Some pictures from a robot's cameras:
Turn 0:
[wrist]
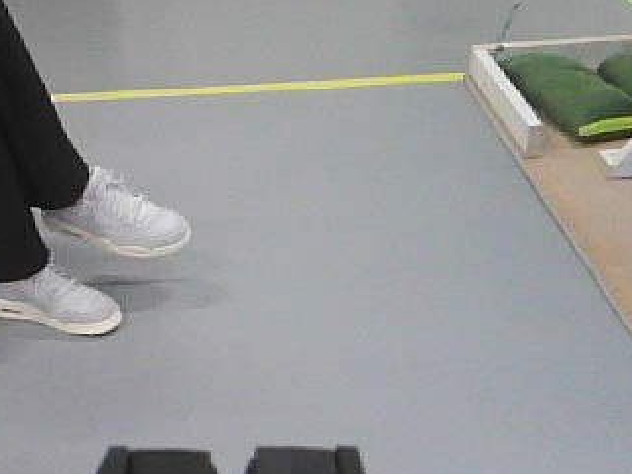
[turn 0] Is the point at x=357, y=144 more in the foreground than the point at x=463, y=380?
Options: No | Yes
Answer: No
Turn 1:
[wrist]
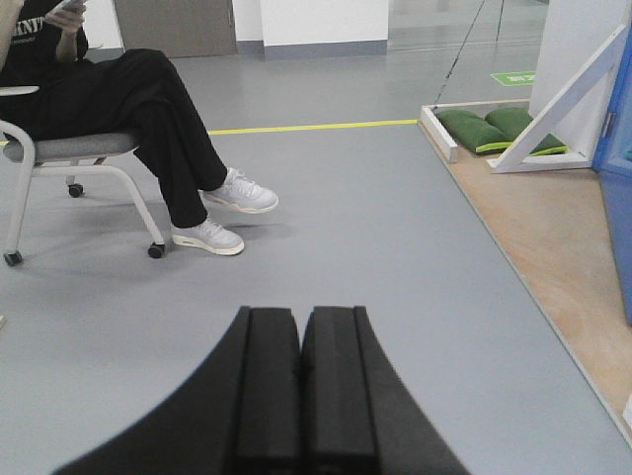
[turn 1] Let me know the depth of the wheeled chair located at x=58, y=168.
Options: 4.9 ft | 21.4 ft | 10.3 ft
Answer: 4.9 ft
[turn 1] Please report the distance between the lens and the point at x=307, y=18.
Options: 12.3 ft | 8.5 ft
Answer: 12.3 ft
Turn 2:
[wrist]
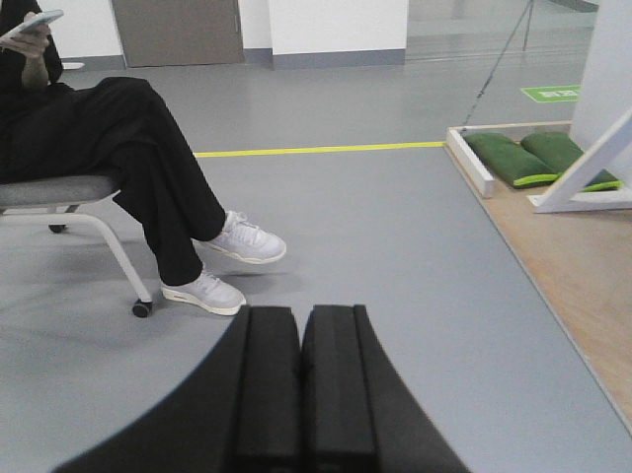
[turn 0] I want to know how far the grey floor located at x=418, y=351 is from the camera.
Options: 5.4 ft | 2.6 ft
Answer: 5.4 ft
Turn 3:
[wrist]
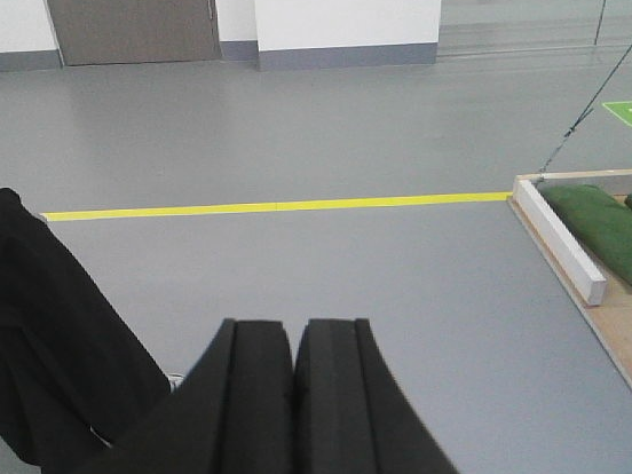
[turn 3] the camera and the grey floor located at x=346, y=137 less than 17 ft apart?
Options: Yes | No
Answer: Yes
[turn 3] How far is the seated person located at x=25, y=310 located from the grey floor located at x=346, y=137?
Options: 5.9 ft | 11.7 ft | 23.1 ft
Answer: 5.9 ft
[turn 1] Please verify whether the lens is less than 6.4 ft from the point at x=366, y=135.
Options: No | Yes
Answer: No
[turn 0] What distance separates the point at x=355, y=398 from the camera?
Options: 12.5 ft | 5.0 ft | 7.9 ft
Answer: 5.0 ft
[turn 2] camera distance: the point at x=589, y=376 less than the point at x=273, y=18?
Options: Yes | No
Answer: Yes
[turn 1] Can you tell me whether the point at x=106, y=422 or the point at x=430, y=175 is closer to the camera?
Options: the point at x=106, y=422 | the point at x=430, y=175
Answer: the point at x=106, y=422
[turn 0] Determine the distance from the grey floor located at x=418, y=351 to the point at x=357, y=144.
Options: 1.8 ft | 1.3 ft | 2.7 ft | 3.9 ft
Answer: 2.7 ft
